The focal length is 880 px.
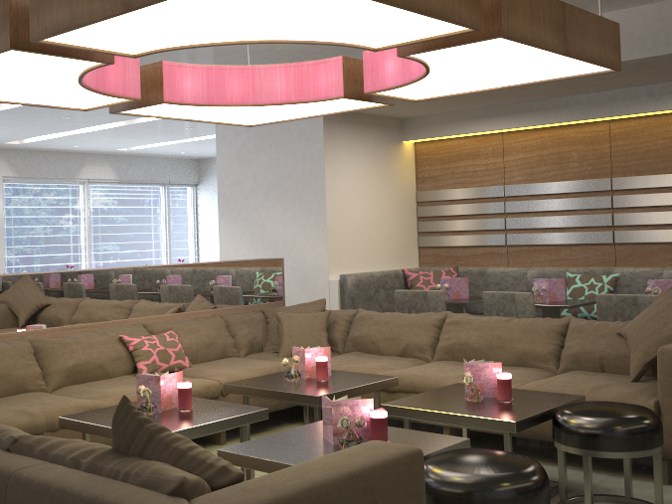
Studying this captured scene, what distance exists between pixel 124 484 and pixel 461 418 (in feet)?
6.56

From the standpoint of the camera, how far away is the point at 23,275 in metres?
4.90

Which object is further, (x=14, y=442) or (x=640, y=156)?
(x=640, y=156)

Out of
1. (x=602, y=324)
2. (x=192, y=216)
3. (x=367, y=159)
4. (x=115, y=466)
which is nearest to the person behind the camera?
(x=115, y=466)

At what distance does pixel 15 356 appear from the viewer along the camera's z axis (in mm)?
4542

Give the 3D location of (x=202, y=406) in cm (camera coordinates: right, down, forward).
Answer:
(-61, 70, 402)

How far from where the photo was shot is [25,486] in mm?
2073

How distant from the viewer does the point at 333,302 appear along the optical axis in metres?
7.01

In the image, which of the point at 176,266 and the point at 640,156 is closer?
the point at 176,266

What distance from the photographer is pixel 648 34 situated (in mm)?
5387

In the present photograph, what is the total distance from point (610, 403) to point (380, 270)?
379 centimetres

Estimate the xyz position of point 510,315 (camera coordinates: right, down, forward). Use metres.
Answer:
(1.13, 0.41, 5.84)

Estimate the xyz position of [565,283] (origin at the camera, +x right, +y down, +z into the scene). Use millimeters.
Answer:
(1769, 242, 6978)

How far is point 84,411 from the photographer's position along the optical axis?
13.9 ft

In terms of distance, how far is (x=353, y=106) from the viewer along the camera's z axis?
505 cm

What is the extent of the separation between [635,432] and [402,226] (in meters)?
4.47

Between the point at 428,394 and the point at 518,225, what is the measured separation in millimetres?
3472

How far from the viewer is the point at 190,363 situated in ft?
17.4

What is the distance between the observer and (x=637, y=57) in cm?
543

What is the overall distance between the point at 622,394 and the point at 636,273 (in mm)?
2612

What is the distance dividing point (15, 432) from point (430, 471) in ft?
4.19

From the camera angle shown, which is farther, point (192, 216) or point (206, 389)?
point (192, 216)

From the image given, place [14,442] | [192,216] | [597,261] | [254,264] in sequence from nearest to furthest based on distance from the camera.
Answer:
[14,442], [254,264], [597,261], [192,216]
